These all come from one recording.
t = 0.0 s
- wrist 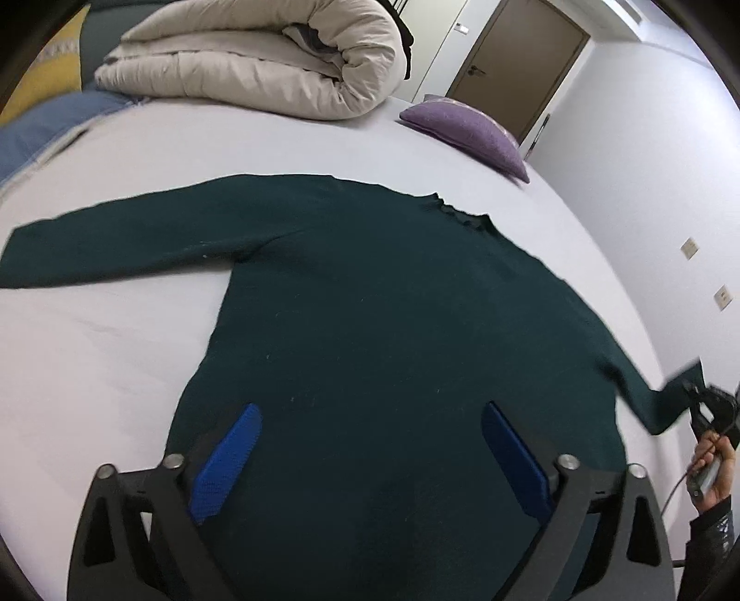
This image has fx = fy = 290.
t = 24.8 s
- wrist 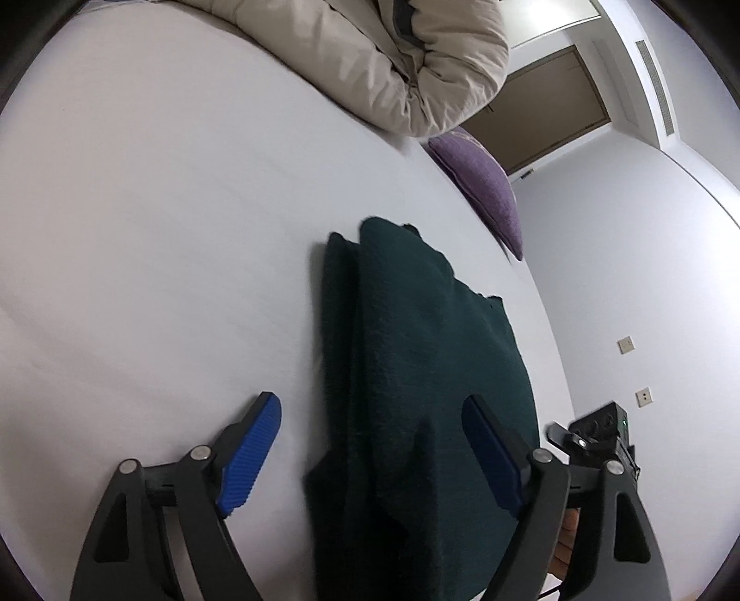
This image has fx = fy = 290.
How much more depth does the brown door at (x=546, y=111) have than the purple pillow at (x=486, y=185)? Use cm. Looks like 118.7cm.
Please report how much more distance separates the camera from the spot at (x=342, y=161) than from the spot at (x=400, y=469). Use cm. That's about 15.4cm.
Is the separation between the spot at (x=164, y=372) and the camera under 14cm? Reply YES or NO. YES.
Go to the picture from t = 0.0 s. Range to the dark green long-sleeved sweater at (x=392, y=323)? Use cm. I'd estimate 22.4cm.
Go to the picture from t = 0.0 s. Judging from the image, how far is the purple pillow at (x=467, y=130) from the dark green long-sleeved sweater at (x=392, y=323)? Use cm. roughly 74.1cm
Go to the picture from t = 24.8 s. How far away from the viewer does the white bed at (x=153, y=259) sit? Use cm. 9.4cm from the camera.
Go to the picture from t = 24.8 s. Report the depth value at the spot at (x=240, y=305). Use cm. Roughly 12.1cm from the viewpoint.
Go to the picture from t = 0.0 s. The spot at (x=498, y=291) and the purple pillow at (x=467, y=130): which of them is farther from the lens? The purple pillow at (x=467, y=130) lies farther out.
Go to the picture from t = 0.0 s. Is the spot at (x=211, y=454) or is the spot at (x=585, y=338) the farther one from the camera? The spot at (x=585, y=338) is farther.
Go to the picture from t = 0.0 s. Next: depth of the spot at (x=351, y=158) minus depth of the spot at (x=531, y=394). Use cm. The spot at (x=351, y=158) is 18.7cm farther back.
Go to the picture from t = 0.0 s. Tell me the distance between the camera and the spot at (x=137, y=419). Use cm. 12.5cm or so.
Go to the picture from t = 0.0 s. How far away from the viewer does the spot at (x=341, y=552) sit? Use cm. About 11.1cm.
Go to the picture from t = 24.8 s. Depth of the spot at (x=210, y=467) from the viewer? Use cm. I'd estimate 6.4cm.
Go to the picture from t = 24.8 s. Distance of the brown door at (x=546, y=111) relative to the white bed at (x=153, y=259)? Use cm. Best guess: 327.1cm.
